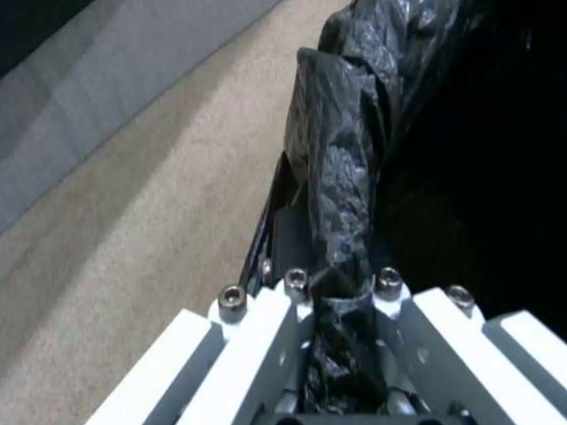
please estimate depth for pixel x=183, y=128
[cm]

54.5cm

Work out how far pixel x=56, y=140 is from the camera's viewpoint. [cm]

45.4cm

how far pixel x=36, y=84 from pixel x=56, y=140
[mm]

70mm

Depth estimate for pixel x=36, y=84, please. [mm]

398mm

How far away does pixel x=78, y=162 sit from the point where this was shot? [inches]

19.7in

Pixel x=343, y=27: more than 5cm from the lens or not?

Yep

